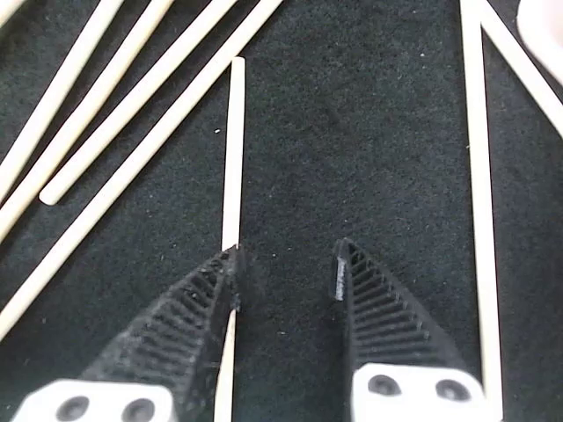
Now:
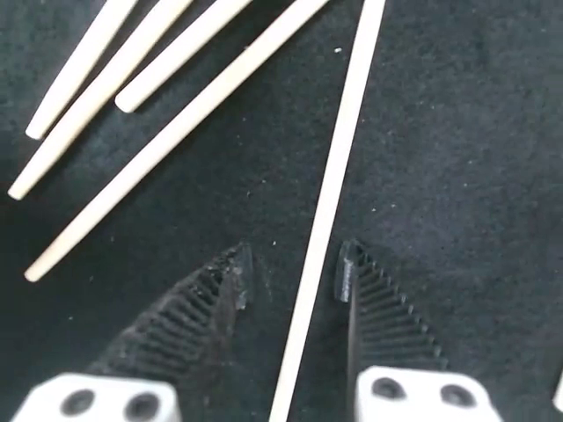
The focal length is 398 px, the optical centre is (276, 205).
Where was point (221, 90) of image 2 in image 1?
[127, 175]
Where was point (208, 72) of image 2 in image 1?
[116, 163]
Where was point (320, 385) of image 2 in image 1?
out of view
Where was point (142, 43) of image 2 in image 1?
[59, 149]
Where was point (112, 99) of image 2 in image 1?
[37, 196]
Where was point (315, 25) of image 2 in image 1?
[197, 116]
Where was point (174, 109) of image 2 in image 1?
[91, 196]
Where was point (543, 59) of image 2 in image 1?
[380, 113]
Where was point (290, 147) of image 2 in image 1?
[193, 212]
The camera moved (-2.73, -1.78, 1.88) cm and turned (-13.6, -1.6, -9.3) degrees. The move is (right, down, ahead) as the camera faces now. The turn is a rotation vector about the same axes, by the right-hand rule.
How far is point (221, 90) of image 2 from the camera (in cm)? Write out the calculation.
In image 1: (127, 175)
Lens distortion: small
With the camera's turn undone = (127, 175) rotated by (13.6, 1.6, 9.3) degrees = (147, 53)
Parallax in x = 147 - 221 = -74 px
Pixels from centre = 147 - 276 = -129 px
Depth = (focal length * move right - pixels from centre * move ahead) / parallax = (398 * (-2.73) - (-129) * 1.88) / (-74) = (-1086.54 - (-242.52)) / (-74) = -844.02 / (-74) = 11.4 cm
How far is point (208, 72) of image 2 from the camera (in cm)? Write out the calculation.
In image 1: (116, 163)
Lens distortion: small
With the camera's turn undone = (116, 163) rotated by (13.6, 1.6, 9.3) degrees = (136, 38)
Parallax in x = 136 - 208 = -72 px
Pixels from centre = 136 - 276 = -140 px
Depth = (focal length * move right - pixels from centre * move ahead) / parallax = (398 * (-2.73) - (-140) * 1.88) / (-72) = (-1086.54 - (-263.2)) / (-72) = -823.34 / (-72) = 11.4 cm
